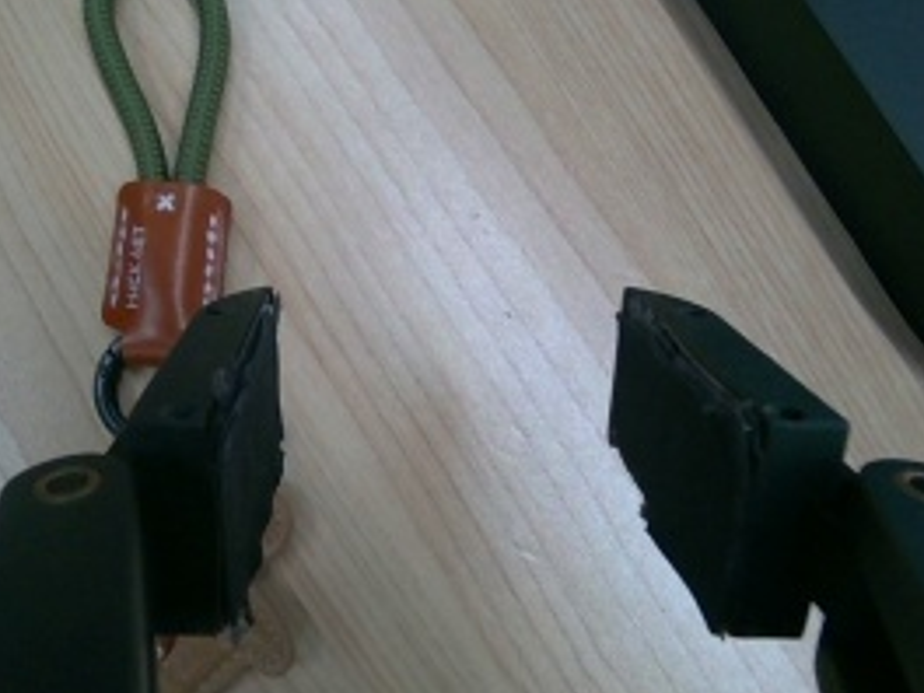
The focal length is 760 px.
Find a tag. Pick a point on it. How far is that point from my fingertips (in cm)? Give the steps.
Where the fingertips would meet: at (443, 348), depth ≈ 11.2 cm
Tag: at (169, 229), depth ≈ 16.3 cm
Ahead = object depth - fingertip depth = 16.3 - 11.2 = 5.1 cm
Right of the fingertips ≈ -5.5 cm
Down from the fingertips ≈ -2.2 cm
Straight-line distance = sqrt(ahead^2 + right^2 + down^2) = sqrt(5.1^2 + (-5.5)^2 + (-2.2)^2) = 7.8 cm
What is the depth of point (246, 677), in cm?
16.1
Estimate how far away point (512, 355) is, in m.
0.173
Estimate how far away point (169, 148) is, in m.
0.178
